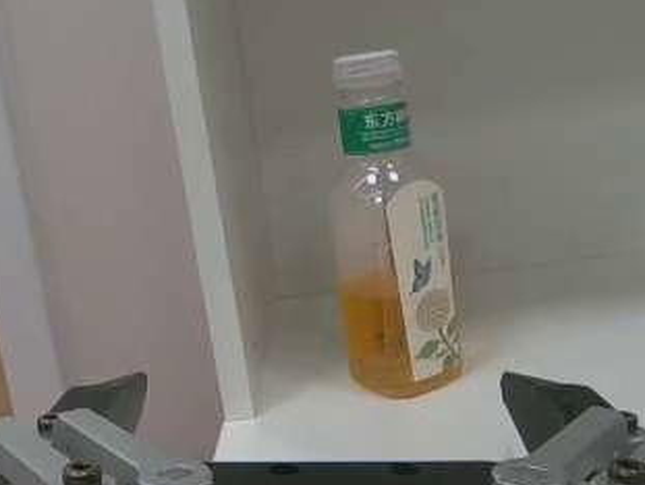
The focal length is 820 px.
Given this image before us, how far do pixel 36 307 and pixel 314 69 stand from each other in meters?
0.331

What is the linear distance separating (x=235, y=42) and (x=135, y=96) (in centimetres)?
10.8

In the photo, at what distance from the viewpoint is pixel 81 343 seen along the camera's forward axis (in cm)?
75.4

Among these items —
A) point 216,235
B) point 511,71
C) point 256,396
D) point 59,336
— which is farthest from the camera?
point 59,336

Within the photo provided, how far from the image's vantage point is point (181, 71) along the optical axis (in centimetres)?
44.5

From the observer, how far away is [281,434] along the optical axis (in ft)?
1.549

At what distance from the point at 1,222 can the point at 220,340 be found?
0.336 m

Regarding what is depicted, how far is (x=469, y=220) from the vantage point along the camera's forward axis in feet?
2.333

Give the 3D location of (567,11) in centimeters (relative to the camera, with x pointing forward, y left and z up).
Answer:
(66.9, -20.0, 19.0)

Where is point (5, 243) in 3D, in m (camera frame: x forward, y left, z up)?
(0.721, 0.286, -0.001)

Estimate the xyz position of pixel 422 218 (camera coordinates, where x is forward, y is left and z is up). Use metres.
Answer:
(0.476, -0.057, 0.014)

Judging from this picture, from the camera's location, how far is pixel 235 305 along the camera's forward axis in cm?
47.7

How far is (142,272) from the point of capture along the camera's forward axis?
73.5 cm

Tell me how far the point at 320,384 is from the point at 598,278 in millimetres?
265

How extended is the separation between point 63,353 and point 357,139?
417mm

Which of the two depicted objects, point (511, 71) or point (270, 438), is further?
point (511, 71)

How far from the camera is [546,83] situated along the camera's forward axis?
2.241 ft

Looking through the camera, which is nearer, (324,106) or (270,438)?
(270,438)

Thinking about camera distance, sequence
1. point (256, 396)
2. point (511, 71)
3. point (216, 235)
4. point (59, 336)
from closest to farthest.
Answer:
point (216, 235)
point (256, 396)
point (511, 71)
point (59, 336)

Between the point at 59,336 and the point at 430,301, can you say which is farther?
the point at 59,336

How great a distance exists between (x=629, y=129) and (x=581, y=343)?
9.22 inches

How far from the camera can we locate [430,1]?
0.667m

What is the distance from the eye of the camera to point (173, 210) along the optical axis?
2.357ft
